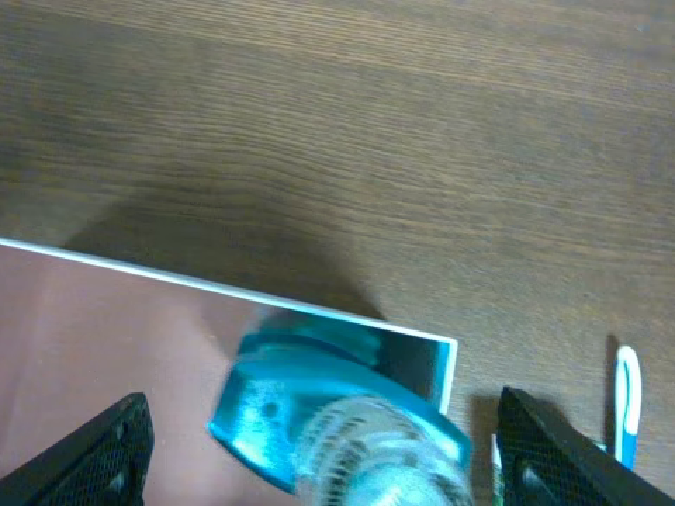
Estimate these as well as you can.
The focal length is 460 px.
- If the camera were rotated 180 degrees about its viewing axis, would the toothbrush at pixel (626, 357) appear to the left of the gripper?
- Yes.
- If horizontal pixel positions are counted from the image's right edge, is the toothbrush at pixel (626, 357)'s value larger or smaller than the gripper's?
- Smaller.
